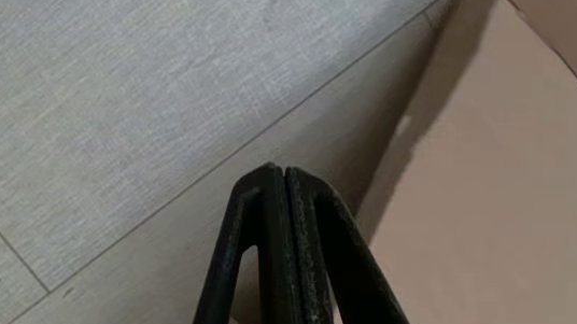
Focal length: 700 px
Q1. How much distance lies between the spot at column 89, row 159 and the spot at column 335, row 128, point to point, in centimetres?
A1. 15.7

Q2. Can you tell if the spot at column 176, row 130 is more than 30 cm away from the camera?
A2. yes

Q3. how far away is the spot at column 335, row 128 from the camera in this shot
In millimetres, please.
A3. 460

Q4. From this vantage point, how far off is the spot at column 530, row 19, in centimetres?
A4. 48.8

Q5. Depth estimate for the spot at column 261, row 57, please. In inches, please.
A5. 17.2

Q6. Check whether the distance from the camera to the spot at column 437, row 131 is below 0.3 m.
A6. no

